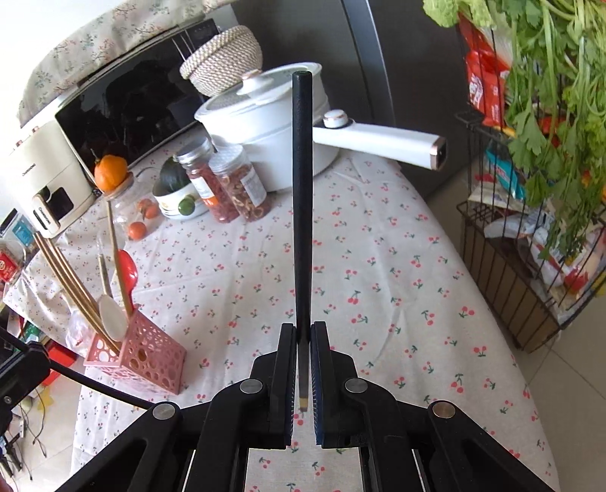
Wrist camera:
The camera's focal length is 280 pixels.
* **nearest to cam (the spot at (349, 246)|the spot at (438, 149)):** The spot at (438, 149)
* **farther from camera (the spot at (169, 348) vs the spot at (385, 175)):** The spot at (385, 175)
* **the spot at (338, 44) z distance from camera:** 510 millimeters
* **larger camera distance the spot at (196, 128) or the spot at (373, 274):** The spot at (196, 128)
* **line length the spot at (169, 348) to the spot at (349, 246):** 267 millimeters
